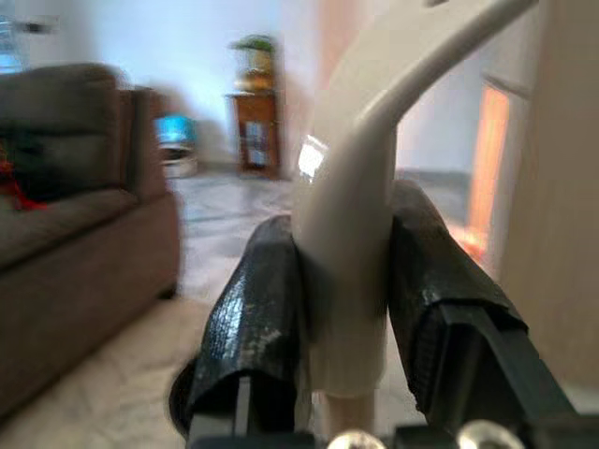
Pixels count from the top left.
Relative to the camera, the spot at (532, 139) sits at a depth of 92 centimetres.
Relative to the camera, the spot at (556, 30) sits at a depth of 86 centimetres.
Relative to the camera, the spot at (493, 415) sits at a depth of 8 centimetres.
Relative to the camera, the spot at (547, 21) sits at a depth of 86 centimetres.
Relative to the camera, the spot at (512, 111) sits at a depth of 92 centimetres.
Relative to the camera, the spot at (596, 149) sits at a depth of 89 centimetres.
